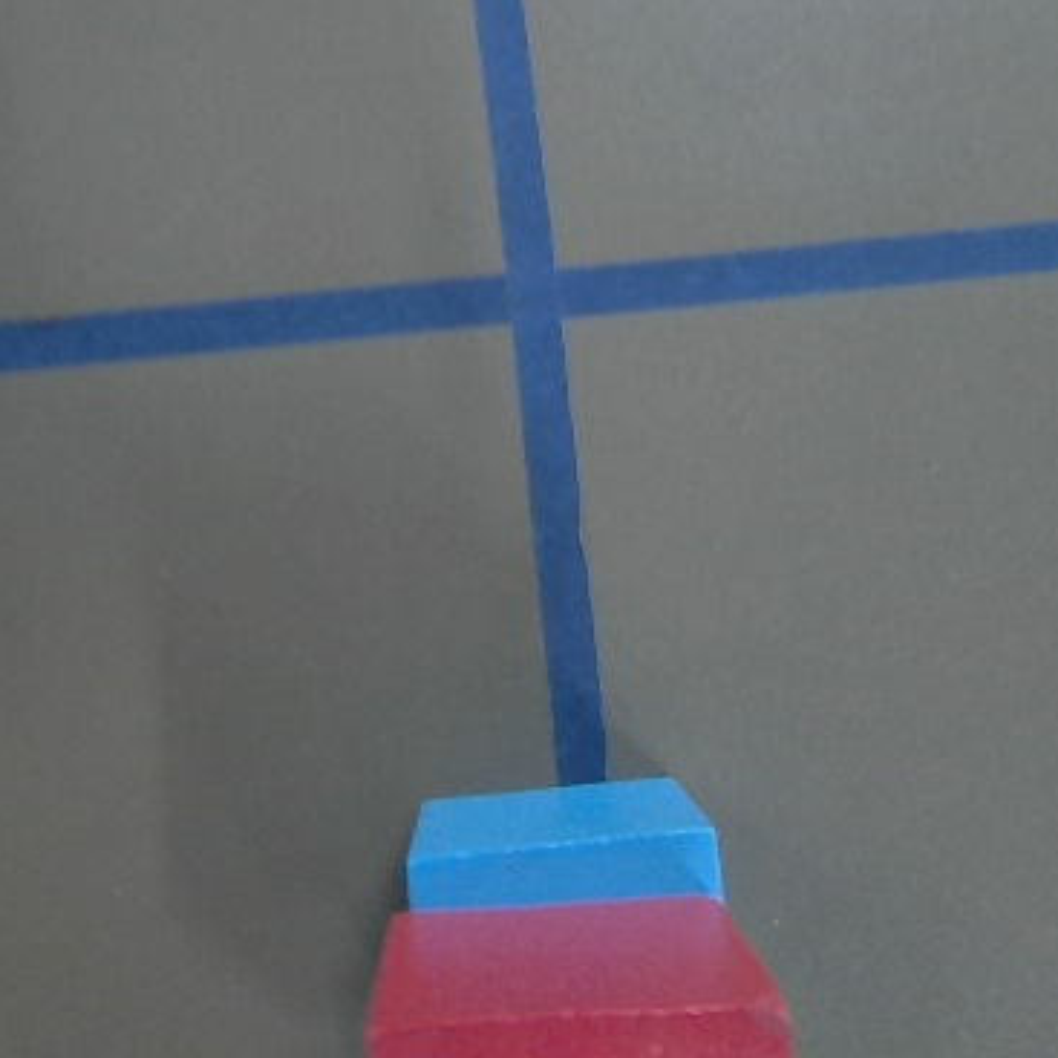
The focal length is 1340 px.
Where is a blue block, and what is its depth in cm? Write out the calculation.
Position in the image: (580, 843)
Edge pixels: (409, 850), (717, 837)
Span in the image = √((717 - 409)² + (850 - 837)²) = 308 px
Actual span ≈ 4.7 cm
Distance = focal length · actual span / span in the image = 1340 · 4.7 / 308 = 20.4 cm
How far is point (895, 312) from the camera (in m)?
0.263
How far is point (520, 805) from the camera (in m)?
0.231
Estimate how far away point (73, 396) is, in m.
0.259
